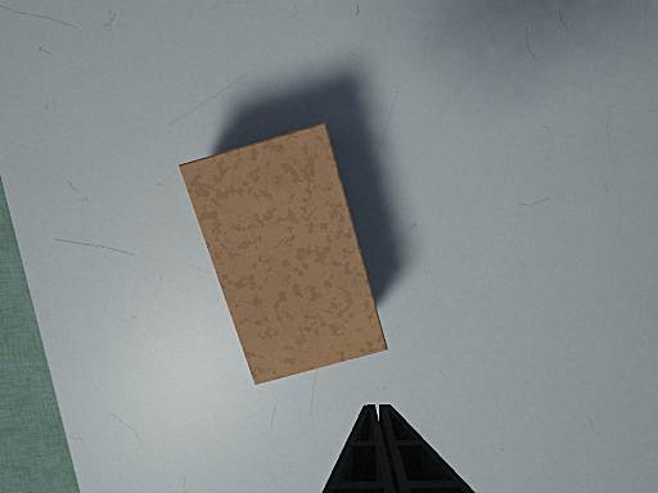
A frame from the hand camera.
Along the viewing direction, how far away is the box seen at column 285, row 253? Answer: 21.6 cm
Along the viewing direction, how far away is the surface at column 66, row 469? Answer: 116.7 cm
Along the viewing direction, how far away is the surface at column 309, row 265? Answer: 21.7 cm
Along the viewing direction, how far away is the surface at column 134, row 117? Answer: 25.4 cm
Along the viewing direction, how far away is the surface at column 287, row 317? Answer: 22.3 cm
Along the viewing direction, how far away is the surface at column 625, row 64? Answer: 25.1 cm
